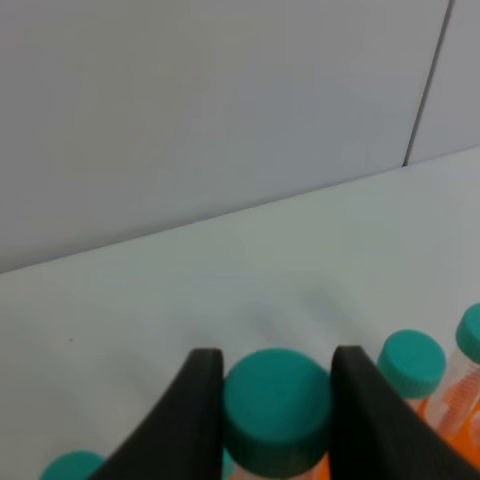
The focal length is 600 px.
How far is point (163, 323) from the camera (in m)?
0.353
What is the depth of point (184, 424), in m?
0.084
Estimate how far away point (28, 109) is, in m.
0.311
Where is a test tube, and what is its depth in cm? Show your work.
Pixel: (277, 412)
Opposite edges: (224, 413), (330, 413)
Size in pixels = 330 - 224 = 106 px
Real size: about 1.8 cm
Depth = focal length * real size / size in pixels = 600 * 1.8 / 106 = 10.2 cm
